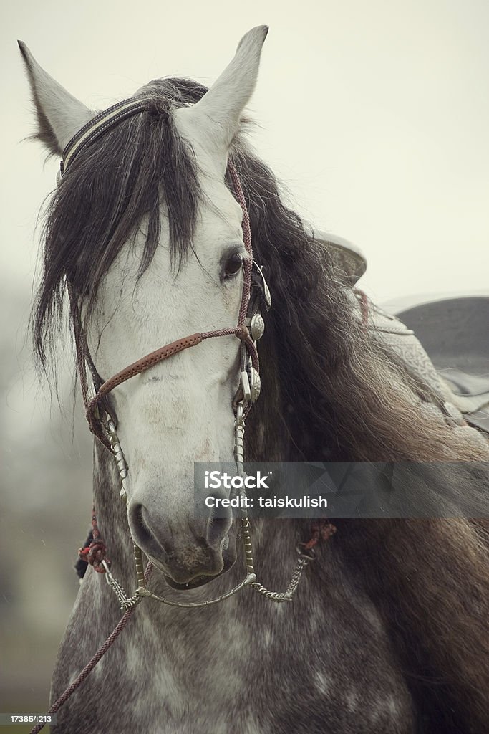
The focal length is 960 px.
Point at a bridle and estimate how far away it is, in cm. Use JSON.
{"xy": [241, 399], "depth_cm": 108.3}
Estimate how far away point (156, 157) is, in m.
1.08
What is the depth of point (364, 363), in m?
1.27
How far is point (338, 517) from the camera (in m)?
1.24
